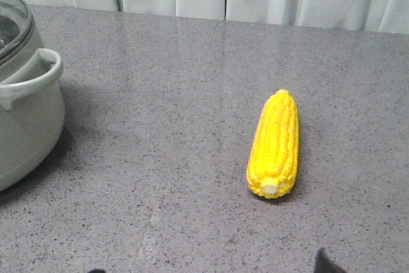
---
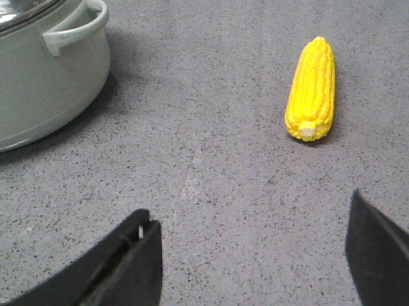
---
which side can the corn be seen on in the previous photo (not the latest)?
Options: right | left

right

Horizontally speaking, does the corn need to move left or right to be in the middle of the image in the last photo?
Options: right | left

left

